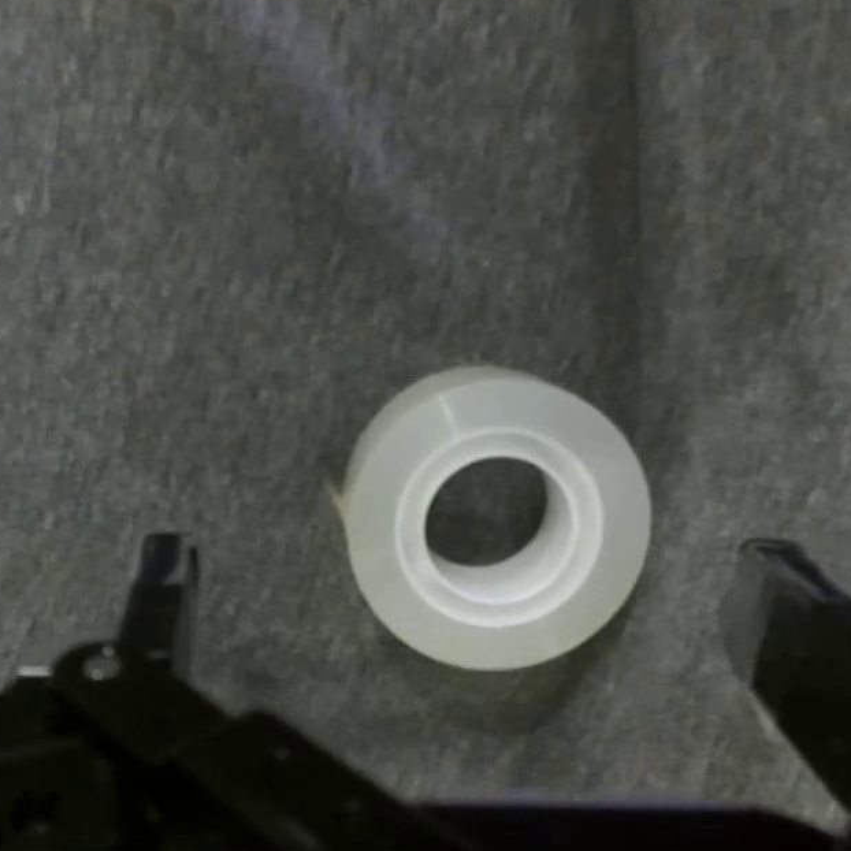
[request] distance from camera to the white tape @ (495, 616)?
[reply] 18.8 centimetres.
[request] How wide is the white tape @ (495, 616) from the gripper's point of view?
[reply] 5.7 centimetres.
